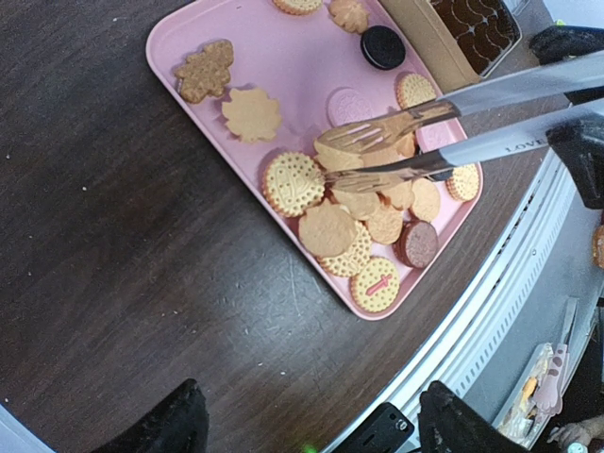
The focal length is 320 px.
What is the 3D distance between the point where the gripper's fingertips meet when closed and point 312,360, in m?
0.173

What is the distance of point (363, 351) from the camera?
0.279 meters

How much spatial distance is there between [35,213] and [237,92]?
6.65 inches

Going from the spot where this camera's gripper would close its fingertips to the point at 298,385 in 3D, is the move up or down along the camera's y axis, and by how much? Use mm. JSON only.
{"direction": "down", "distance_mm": 75}

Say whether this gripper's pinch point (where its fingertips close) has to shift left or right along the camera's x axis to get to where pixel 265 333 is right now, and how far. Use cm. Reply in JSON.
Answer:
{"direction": "left", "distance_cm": 3.6}

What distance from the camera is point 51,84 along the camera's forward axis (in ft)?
0.526

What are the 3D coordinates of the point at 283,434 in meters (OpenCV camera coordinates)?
(-0.024, 0.180, 0.249)

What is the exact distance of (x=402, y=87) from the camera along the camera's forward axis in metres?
0.266

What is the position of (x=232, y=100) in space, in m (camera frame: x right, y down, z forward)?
(-0.054, -0.095, 0.204)

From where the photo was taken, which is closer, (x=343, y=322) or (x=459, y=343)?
(x=343, y=322)

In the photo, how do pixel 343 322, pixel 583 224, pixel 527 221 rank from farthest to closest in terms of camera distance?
pixel 583 224, pixel 527 221, pixel 343 322

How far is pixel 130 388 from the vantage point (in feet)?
0.642

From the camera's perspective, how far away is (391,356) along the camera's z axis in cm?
29.3

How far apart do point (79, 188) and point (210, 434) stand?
0.714ft

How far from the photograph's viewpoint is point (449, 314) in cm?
32.4

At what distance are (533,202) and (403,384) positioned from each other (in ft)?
1.084

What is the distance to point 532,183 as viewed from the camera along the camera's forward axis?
0.396 metres

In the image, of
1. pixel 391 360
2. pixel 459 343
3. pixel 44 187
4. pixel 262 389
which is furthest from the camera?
pixel 459 343

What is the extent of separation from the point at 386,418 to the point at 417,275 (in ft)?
0.508

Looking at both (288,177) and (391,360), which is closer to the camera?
(288,177)

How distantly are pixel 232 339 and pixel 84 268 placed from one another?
12.2cm

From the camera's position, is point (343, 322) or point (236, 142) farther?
point (343, 322)

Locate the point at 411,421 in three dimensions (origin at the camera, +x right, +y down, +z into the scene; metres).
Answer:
(0.116, 0.212, 0.310)

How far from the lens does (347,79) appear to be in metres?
0.254

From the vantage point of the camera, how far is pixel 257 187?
0.227 m

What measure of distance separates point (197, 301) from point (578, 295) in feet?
2.394

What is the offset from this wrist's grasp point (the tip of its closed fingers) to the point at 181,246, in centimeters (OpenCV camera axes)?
(-9.1, -4.6, 11.8)
